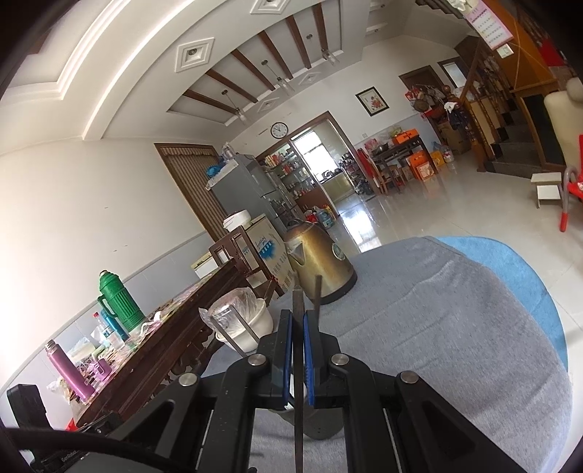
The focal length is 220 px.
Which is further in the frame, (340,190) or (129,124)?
(340,190)

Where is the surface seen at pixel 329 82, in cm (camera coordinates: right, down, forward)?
(62.7, -313.3, 311.6)

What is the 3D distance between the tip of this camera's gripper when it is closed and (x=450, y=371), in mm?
227

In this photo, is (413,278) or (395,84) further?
(395,84)

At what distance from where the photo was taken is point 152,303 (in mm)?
1377

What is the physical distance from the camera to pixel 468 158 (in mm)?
2452

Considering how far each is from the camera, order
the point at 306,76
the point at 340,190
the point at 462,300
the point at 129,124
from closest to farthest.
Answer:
the point at 462,300 → the point at 129,124 → the point at 306,76 → the point at 340,190

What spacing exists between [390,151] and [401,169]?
43.9 centimetres

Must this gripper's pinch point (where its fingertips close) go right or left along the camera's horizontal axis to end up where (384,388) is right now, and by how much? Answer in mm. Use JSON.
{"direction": "right", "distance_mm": 29}

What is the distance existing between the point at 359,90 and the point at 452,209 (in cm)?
294.7

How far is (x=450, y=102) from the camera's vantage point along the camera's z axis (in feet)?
5.050

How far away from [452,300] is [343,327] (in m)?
0.216

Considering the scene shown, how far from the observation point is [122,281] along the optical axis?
1.217 m

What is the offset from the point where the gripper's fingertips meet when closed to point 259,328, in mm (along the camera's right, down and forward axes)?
(-87, 137, 390)

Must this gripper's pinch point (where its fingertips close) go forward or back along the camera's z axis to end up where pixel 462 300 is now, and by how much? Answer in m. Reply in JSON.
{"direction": "forward", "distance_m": 0.140}

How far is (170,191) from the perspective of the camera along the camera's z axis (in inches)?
80.38

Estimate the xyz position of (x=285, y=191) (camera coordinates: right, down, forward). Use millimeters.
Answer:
(-148, -1075, 3620)

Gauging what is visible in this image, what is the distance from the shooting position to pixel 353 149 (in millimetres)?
3569

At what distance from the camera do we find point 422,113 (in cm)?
297.3

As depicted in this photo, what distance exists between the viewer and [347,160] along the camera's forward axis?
12.616 feet

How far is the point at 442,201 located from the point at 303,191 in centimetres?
262.7

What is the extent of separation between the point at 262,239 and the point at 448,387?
6.713 feet

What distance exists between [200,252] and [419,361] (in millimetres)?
2169

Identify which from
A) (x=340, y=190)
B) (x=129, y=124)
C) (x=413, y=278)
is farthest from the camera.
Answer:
(x=340, y=190)

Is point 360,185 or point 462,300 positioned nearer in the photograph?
point 462,300

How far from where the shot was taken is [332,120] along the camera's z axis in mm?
3431

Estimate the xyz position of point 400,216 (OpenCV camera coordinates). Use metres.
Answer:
(1.165, -0.439, 2.264)
